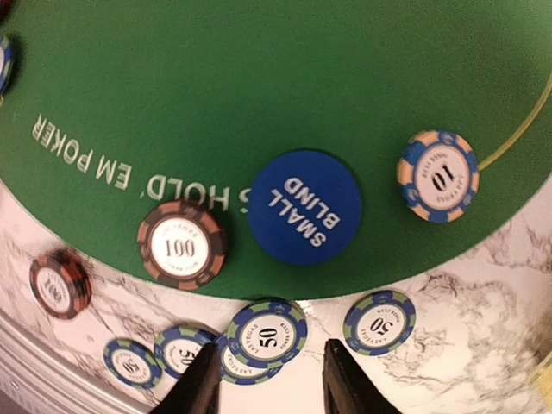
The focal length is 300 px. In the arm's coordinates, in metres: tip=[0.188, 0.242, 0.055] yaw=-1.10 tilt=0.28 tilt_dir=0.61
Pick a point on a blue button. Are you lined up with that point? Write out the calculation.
Blue button: at (305, 203)
Going straight down, the gripper lands at: (274, 301)
Error right in the picture ≈ 0.014 m
Error up in the picture ≈ 0.047 m
Picture right, in the arm's axes = (cos(yaw), sin(yaw)) = (cos(-1.10), sin(-1.10)) = (0.454, -0.891)
Picture up, in the arm's axes = (-sin(yaw), cos(yaw)) = (0.891, 0.454)
Move = error right * picture right + error up * picture up = 0.014 * (0.454, -0.891) + 0.047 * (0.891, 0.454) = (0.048, 0.009) m
Target = tip + move = (0.188, 0.242) + (0.048, 0.009) = (0.236, 0.251) m
Length of the move = sqrt(0.048^2 + 0.009^2) = 0.049 m
Lined up (within 0.02 m)? 0.049 >= 0.02, so no
